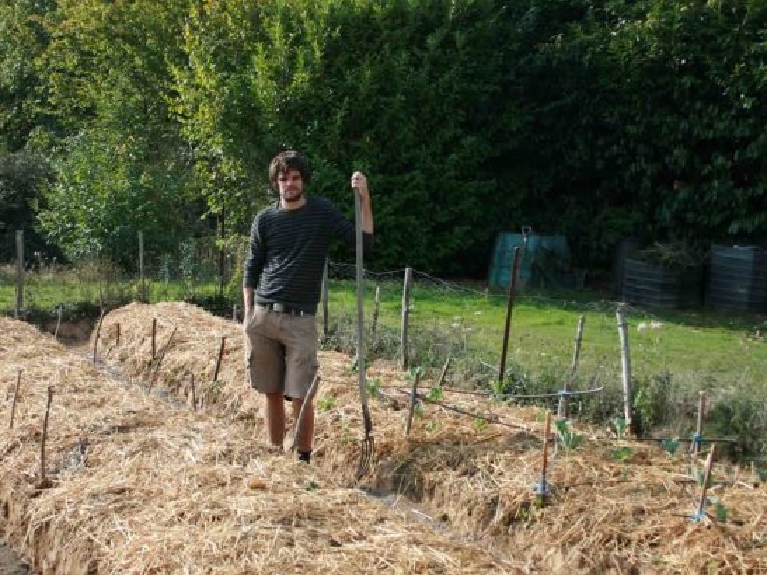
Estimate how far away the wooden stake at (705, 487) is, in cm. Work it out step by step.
Opposite edges: (714, 444), (698, 521)
True size ≈ 35.0 cm
Size in the image = √((714 - 698)² + (521 - 444)²) = 79 px
Focal length ≈ 1080 px
Depth = focal length × true size / size in the image = 1080 × 35.0 / 79 = 478.5 cm
